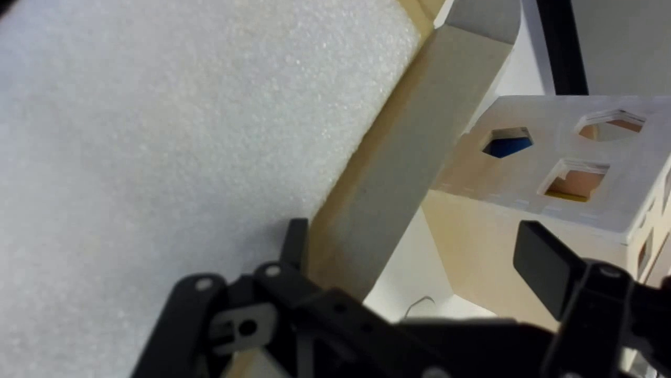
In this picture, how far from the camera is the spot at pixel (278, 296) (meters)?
0.103 m

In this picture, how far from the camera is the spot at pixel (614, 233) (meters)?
0.210 m

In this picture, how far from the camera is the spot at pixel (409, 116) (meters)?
0.191 m

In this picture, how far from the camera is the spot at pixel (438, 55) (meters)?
0.199 m

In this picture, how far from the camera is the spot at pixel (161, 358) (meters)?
0.082 m

